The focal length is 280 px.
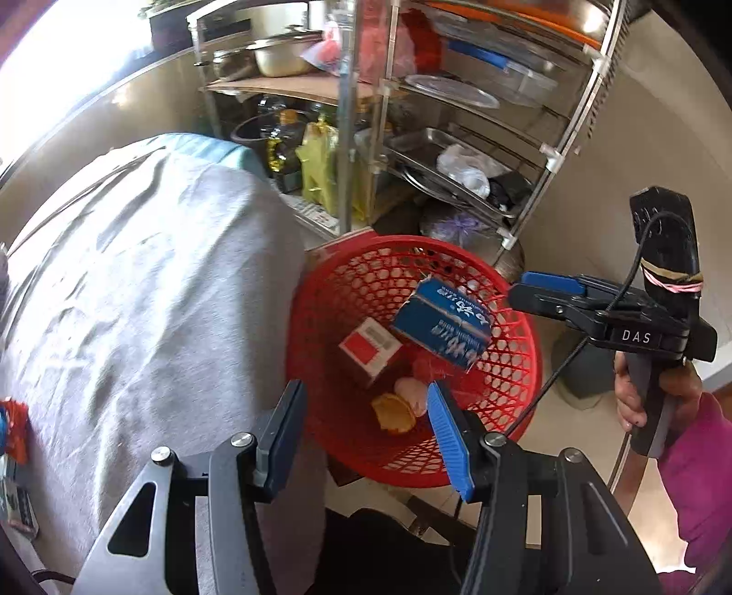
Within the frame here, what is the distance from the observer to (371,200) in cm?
63.1

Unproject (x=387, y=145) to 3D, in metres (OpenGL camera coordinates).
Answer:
(0.045, 0.344, -0.499)

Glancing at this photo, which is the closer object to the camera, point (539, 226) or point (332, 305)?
point (332, 305)

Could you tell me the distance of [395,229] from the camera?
843mm

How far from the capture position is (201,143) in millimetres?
299

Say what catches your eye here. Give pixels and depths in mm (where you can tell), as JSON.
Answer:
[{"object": "orange peel", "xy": [393, 412], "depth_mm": 299}, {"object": "blue toothpaste box", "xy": [441, 322], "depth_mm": 259}, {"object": "grey-clothed table", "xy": [137, 274], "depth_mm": 189}, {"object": "steel rack", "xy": [554, 158], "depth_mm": 295}, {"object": "pink sleeve", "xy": [697, 465]}, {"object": "red mesh basket", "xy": [411, 242]}]

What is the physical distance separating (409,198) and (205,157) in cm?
68.6

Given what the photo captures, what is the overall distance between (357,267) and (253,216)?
12.4 cm

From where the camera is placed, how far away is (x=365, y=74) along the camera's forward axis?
0.393 m

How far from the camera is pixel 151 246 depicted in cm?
20.4

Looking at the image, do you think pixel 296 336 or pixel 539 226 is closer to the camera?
pixel 296 336

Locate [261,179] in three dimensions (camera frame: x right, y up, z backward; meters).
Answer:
(-0.102, 0.133, -0.241)

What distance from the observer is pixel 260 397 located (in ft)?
0.503

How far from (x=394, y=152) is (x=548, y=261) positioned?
26.68 inches

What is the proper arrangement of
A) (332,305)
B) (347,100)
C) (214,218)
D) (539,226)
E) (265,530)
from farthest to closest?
(539,226) → (347,100) → (332,305) → (214,218) → (265,530)

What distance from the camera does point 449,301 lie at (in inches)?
10.47

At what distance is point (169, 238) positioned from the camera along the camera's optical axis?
207mm

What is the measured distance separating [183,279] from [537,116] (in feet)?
2.336
